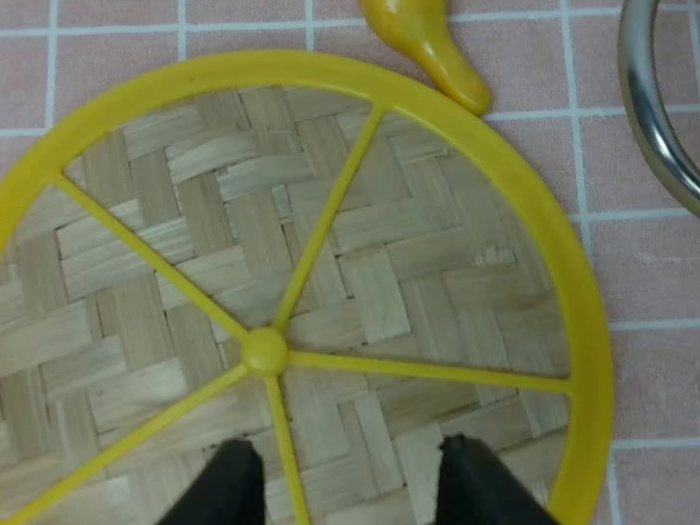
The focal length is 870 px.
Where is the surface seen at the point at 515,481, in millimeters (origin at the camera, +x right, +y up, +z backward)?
(19, -26, -102)

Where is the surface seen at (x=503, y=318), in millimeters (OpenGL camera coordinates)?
(50, -18, -283)

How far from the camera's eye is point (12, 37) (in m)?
0.305

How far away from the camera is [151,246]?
0.934 ft

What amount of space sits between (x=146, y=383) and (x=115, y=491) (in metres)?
0.035

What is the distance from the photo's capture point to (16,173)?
28.8 cm

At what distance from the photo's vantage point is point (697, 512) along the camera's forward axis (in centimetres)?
28.2

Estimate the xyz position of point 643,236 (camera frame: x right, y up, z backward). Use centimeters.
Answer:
(10.1, 0.9, -30.4)

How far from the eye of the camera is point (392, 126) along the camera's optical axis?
11.73 inches

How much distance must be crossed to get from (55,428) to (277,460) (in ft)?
0.235

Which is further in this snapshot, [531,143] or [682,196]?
[531,143]

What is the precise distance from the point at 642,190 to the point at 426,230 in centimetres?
8.0

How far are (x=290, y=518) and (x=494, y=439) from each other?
0.222 feet

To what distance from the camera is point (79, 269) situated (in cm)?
28.6

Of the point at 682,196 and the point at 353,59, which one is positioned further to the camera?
the point at 353,59

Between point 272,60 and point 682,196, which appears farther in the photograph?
point 272,60

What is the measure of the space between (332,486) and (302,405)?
0.087 feet

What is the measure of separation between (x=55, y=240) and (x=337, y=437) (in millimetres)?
114

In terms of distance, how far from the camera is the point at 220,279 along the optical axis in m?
0.280

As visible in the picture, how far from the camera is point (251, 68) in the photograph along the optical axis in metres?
0.299

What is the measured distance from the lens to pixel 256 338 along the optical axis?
0.852ft
